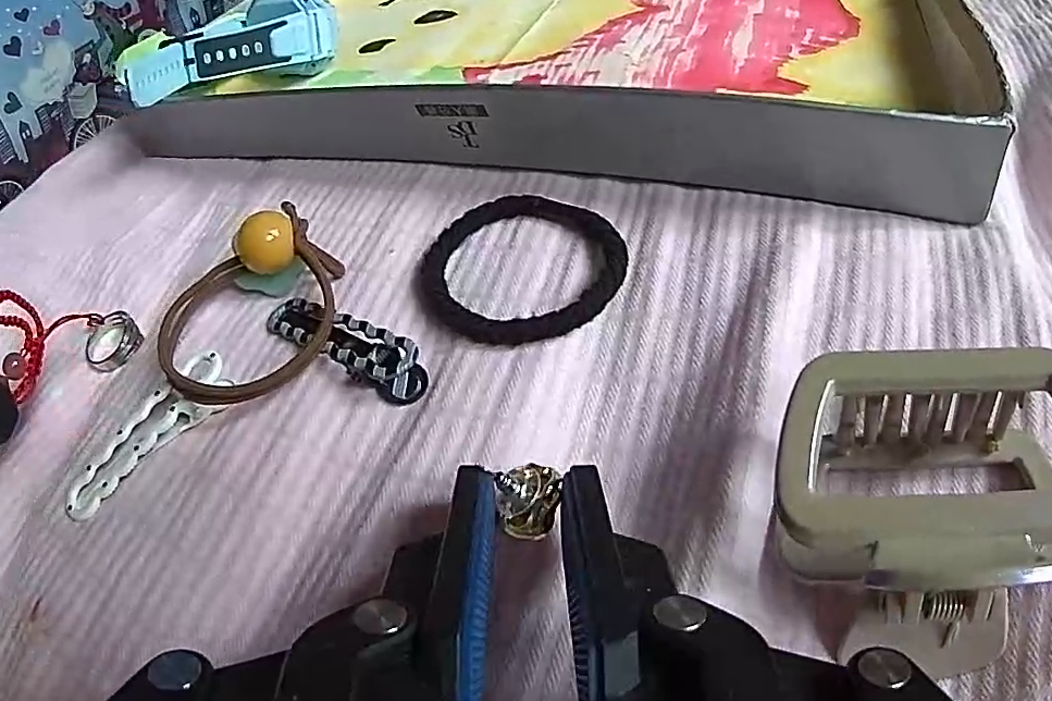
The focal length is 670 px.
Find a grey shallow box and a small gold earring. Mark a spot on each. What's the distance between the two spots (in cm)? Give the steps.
Grey shallow box: pixel (645, 148), depth ≈ 18.3 cm
Small gold earring: pixel (528, 499), depth ≈ 12.0 cm
Offset in the image plane ≈ 8.8 cm
Depth offset = 18.3 - 12.0 = 6.3 cm
Total distance = √(offset in the image plane² + depth offset²) = √(8.8² + 6.3²) = 10.8 cm
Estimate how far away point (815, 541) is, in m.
0.093
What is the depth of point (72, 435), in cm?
15.5
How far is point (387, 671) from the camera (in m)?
0.069
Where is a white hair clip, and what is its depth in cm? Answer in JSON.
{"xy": [134, 442], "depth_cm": 14.7}
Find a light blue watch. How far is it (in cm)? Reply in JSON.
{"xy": [243, 56], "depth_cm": 25.5}
